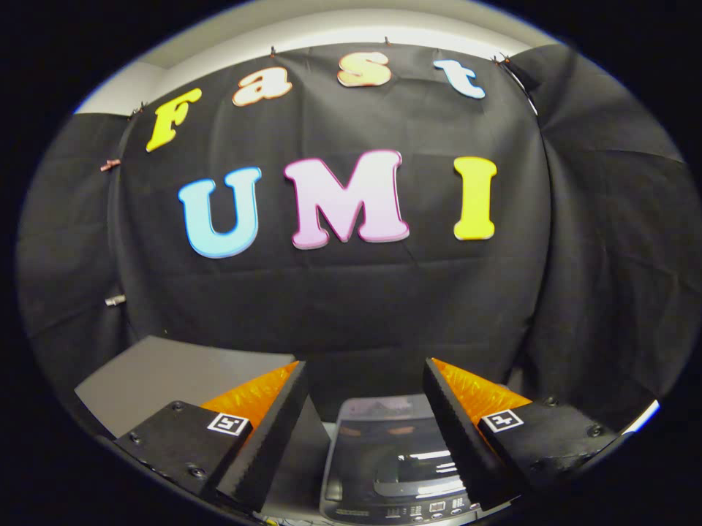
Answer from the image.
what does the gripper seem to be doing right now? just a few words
nothing yet, just hovering empty
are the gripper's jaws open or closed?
the jaws are open, with a clear gap between them.
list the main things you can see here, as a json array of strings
["black cloth backdrop", "colorful cutout letters", "gripper fingers with orange pads", "square black and white markers", "dark-topped machine with a control panel", "clips"]
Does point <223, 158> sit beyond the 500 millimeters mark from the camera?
yes
